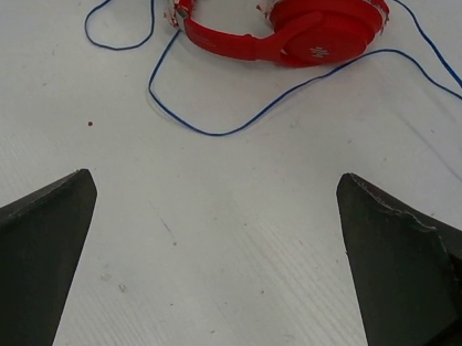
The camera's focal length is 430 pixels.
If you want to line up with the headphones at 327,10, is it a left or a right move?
right

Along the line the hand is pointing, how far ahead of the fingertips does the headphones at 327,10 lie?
18.9 centimeters

